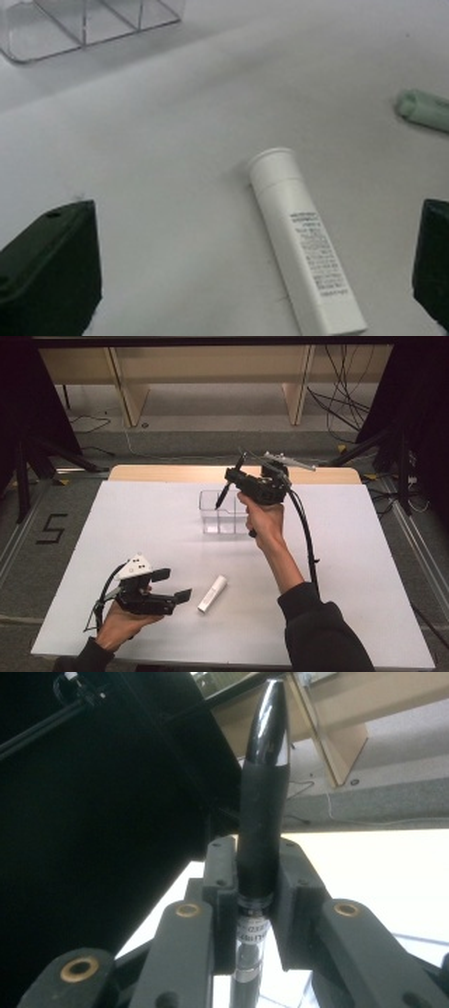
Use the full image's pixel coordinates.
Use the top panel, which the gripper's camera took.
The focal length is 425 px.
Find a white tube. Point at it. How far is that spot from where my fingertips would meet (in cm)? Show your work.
Where the fingertips would meet: at (260, 221), depth ≈ 11.4 cm
White tube: at (305, 249), depth ≈ 17.2 cm
Forward = object depth - fingertip depth = 17.2 - 11.4 = 5.8 cm
Right of the fingertips ≈ 2.3 cm
Down from the fingertips ≈ 1.5 cm
Straight-line distance = sqrt(forward^2 + right^2 + down^2) = sqrt(5.8^2 + 2.3^2 + 1.5^2) = 6.4 cm
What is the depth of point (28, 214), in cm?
17.6
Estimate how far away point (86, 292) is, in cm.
9.0
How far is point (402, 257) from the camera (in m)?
0.21
